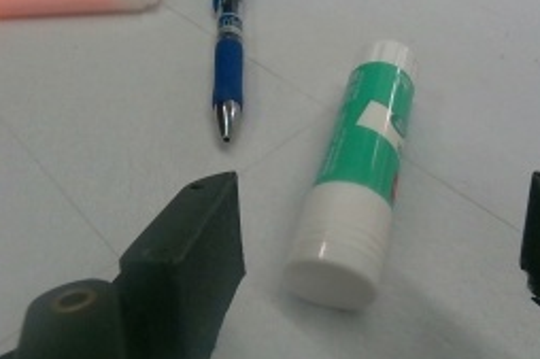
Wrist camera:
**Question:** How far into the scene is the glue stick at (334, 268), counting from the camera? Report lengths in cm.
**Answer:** 11.3

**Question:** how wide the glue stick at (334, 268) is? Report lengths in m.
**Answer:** 0.022

